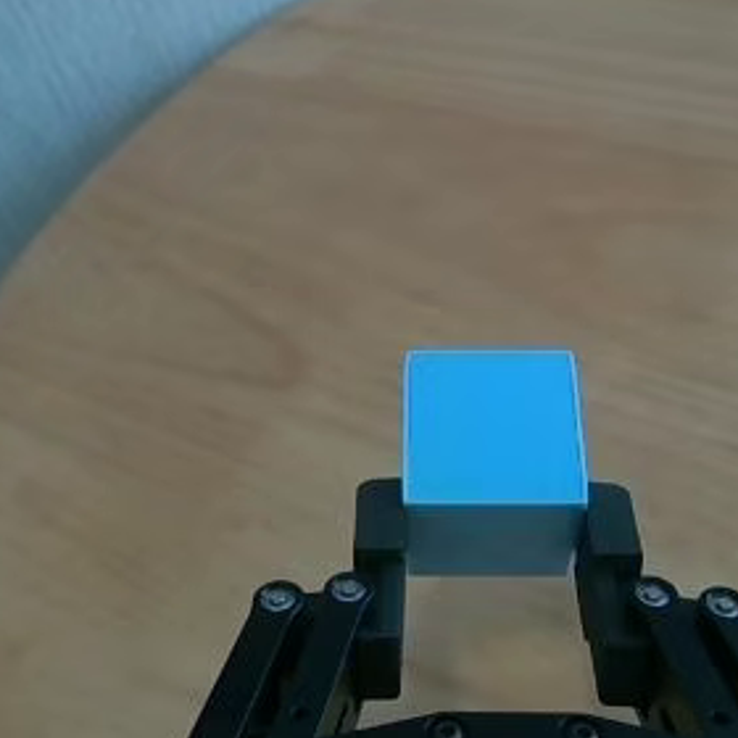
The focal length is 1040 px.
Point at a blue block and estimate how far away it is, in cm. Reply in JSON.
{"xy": [496, 444], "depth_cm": 17.0}
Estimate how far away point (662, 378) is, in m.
0.257
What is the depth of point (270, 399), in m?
0.272
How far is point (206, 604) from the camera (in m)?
0.236
